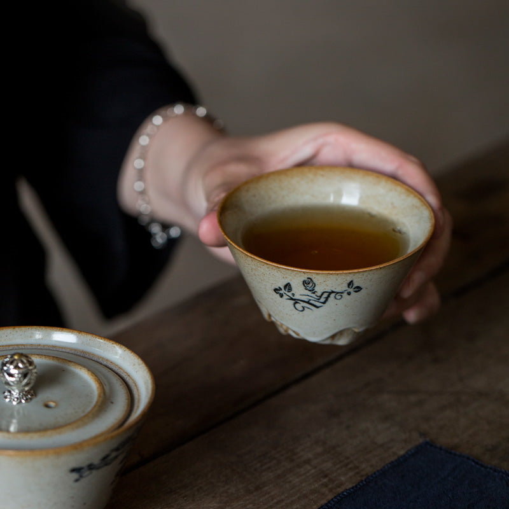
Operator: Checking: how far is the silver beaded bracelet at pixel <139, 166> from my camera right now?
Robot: 50.6 cm or so.
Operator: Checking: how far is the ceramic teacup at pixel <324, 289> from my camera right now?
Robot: 36.0 cm or so.
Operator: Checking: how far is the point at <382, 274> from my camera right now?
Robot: 36.1 cm or so.
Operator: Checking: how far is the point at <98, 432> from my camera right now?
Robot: 31.5 cm or so.
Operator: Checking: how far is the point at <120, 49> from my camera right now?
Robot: 51.4 cm or so.
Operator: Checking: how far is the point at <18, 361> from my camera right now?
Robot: 32.1 cm or so.
